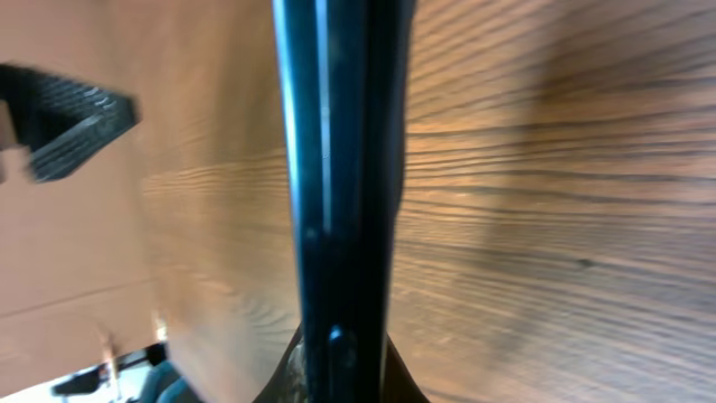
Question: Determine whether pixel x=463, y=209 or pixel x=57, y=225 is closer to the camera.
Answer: Pixel x=463, y=209 is closer to the camera.

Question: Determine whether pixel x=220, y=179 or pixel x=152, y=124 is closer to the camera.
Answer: Pixel x=220, y=179 is closer to the camera.

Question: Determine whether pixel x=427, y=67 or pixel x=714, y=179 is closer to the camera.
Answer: Pixel x=714, y=179 is closer to the camera.

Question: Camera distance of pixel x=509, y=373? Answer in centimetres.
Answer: Close to 19.8 cm.

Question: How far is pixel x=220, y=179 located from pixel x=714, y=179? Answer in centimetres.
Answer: approx 43.1 cm

